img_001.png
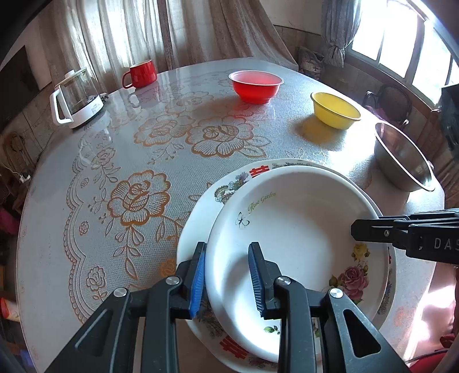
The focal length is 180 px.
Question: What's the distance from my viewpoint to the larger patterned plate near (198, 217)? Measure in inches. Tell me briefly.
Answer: I'd estimate 5.4 inches.

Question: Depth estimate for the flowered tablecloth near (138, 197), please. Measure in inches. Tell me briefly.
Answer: About 7.9 inches from the camera.

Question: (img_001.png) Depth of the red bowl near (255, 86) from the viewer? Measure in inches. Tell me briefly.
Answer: I'd say 10.7 inches.

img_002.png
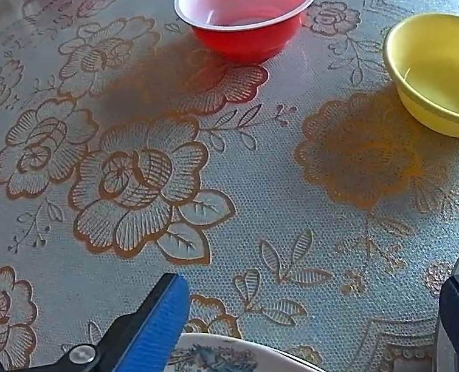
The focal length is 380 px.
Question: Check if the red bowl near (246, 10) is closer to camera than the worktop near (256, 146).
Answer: No.

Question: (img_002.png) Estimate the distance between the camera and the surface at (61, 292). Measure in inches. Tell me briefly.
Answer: Roughly 9.1 inches from the viewpoint.

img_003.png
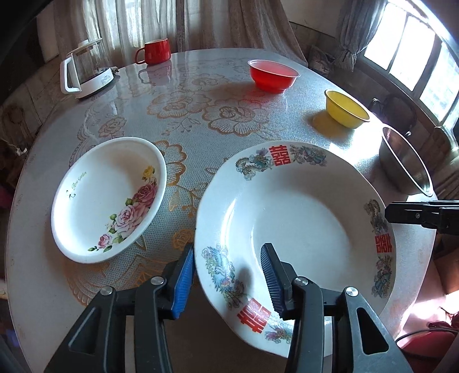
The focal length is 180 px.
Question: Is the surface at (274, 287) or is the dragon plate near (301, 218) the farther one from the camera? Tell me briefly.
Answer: The dragon plate near (301, 218).

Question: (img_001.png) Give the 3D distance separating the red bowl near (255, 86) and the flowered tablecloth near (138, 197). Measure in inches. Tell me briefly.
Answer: That's roughly 10.7 inches.

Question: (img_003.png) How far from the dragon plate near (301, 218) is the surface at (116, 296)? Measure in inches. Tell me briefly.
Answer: ~6.2 inches

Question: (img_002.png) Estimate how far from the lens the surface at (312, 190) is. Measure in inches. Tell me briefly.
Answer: Depth: 9.1 inches.

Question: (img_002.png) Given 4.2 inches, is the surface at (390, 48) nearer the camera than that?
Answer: No.

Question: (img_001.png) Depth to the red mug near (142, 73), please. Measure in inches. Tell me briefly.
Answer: Looks like 16.2 inches.

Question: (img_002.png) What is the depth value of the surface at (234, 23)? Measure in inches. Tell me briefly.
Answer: 12.7 inches or so.

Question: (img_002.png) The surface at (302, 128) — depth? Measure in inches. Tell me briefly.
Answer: I'd say 10.0 inches.

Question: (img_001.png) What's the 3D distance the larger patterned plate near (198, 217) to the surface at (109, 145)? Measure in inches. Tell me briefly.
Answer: ~10.7 inches

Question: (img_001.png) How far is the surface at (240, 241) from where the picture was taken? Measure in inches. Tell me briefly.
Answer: About 4.9 inches.

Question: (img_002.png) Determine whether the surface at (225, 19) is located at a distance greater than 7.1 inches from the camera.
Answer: Yes.

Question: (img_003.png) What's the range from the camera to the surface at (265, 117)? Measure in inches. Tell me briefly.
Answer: Close to 10.2 inches.

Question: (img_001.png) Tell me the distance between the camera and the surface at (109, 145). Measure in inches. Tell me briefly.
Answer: Maybe 10.7 inches.

